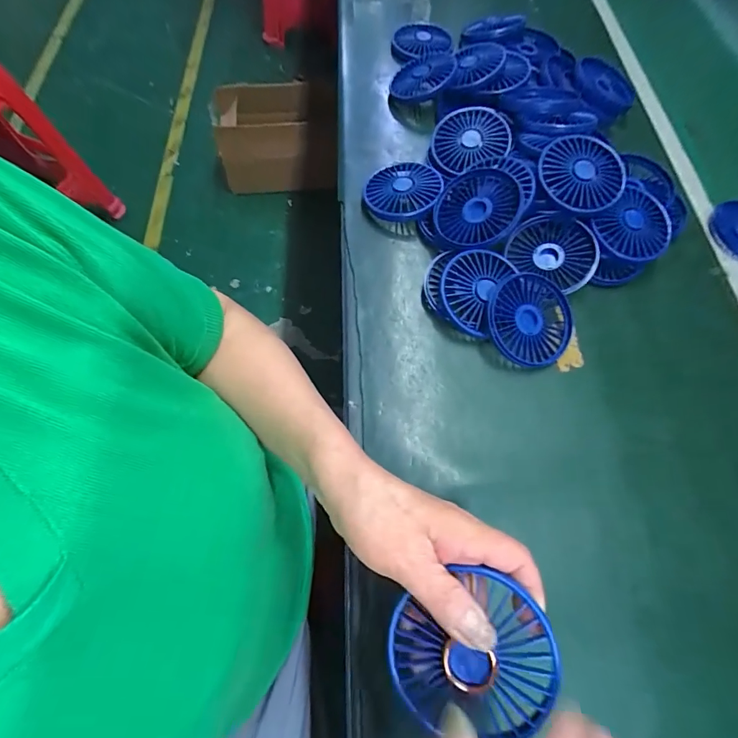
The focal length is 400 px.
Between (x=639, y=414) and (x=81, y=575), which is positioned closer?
(x=81, y=575)

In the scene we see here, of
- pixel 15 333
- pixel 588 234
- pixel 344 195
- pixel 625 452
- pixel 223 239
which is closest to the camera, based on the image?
pixel 15 333

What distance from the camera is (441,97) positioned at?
19.75 inches

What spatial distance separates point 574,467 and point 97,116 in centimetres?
187.6

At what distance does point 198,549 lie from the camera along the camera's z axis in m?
0.23

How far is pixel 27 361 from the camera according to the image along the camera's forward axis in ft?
0.54

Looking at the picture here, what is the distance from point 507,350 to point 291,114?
3.679ft

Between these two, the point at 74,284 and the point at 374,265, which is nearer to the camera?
the point at 74,284

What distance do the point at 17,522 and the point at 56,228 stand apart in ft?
0.44

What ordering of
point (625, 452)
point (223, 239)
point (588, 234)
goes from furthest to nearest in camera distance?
point (223, 239) > point (588, 234) > point (625, 452)

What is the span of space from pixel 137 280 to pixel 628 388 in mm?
411

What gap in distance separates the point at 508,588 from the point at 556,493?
0.14 metres

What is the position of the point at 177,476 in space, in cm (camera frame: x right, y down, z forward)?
(-10.6, 6.0, 22.2)

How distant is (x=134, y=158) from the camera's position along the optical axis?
4.855ft

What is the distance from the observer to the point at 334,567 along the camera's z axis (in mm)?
490

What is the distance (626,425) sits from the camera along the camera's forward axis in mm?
362

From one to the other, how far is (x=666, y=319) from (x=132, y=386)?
46.6 centimetres

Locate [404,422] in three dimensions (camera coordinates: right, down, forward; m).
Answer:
(0.031, 0.046, 0.352)

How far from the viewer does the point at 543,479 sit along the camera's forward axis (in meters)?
0.34

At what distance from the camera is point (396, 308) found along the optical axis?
398mm

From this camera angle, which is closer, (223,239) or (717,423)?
(717,423)

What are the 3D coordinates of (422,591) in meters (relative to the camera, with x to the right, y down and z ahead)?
(0.028, 0.114, 0.207)

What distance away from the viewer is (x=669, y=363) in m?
0.39
